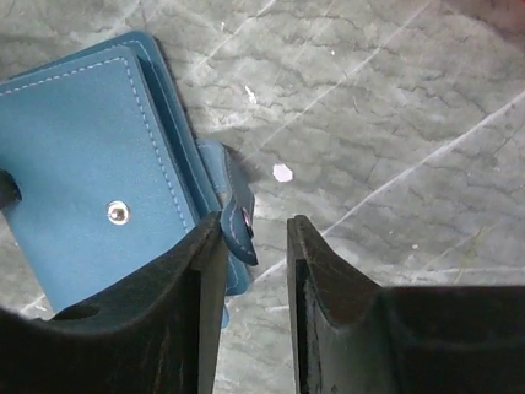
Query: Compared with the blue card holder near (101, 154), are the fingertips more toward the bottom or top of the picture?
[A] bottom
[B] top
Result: A
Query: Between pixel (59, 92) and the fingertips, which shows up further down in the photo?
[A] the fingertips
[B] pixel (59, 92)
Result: A
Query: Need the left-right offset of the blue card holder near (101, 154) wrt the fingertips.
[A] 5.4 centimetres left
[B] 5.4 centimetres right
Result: A
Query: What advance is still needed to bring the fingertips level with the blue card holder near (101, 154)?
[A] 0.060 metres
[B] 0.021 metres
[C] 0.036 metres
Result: B
